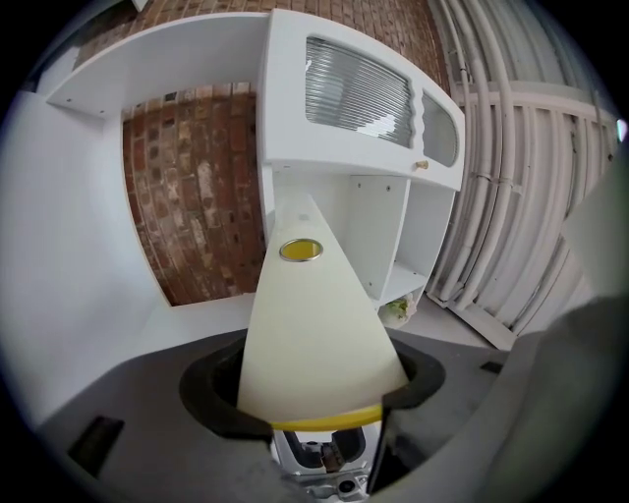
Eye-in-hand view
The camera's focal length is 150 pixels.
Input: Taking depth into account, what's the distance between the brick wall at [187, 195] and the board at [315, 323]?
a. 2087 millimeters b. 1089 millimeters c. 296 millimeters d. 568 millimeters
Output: d.
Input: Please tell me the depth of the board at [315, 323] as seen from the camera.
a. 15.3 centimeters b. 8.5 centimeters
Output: b.
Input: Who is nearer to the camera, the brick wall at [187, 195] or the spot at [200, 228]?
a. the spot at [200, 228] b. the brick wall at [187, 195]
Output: b.
